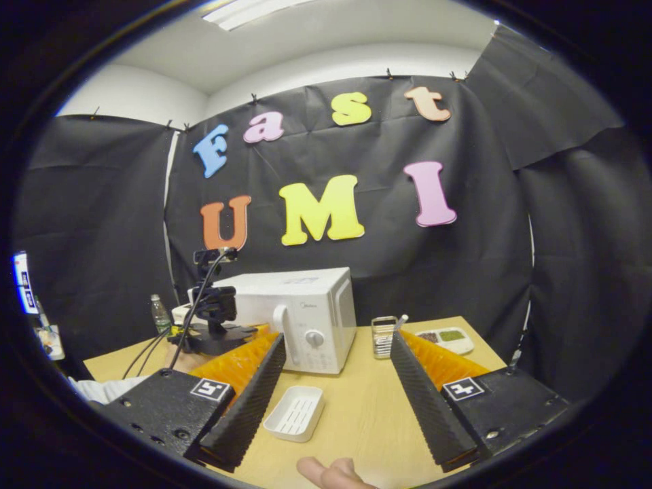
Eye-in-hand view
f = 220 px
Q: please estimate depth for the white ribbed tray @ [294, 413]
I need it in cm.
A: Approx. 26.3 cm
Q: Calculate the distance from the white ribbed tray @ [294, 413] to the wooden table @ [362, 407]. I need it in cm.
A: Approx. 13.0 cm
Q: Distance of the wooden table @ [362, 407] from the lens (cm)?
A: Approx. 29.8 cm
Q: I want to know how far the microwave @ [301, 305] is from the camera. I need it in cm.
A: Approx. 43.0 cm
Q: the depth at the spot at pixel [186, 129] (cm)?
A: Approx. 117.5 cm
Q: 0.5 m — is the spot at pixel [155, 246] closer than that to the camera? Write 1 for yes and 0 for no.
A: 0
